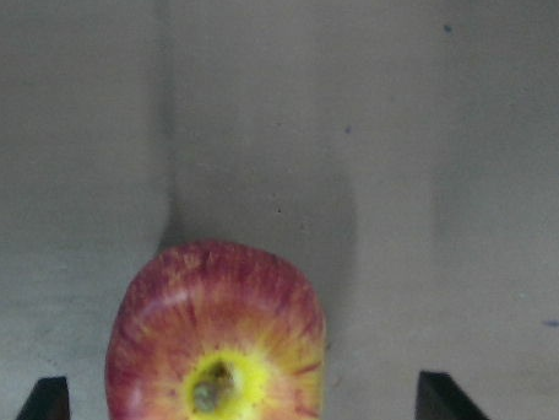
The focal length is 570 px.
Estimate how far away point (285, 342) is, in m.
0.145
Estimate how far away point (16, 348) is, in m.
0.210
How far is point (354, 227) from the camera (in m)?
0.203
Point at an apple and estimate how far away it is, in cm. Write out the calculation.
Position in the image: (215, 361)
Endpoints: (107, 359), (324, 359)
Apparent size = 324 - 107 = 217 px
Physical size ≈ 5.7 cm
Depth = focal length * physical size / apparent size = 570 * 5.7 / 217 = 15.0 cm
